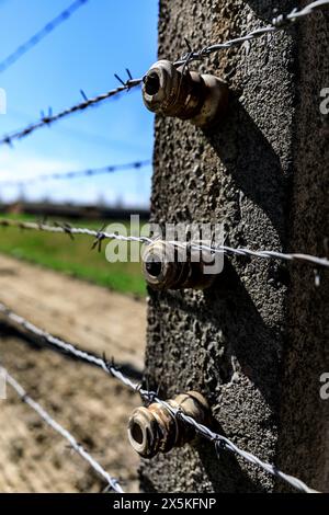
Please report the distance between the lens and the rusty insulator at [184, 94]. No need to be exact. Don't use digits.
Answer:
Six hundred thirty-seven millimetres
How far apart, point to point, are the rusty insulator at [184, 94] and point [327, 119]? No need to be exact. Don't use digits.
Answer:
One hundred sixteen millimetres
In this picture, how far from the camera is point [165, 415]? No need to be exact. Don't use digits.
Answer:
Six hundred sixty-two millimetres
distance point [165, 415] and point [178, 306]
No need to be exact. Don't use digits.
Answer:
One hundred ten millimetres
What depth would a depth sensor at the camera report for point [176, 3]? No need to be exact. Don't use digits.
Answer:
Seven hundred thirty-two millimetres
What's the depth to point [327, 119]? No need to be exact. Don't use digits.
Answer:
Six hundred thirty-four millimetres
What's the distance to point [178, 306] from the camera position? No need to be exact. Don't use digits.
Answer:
Seven hundred twenty-six millimetres
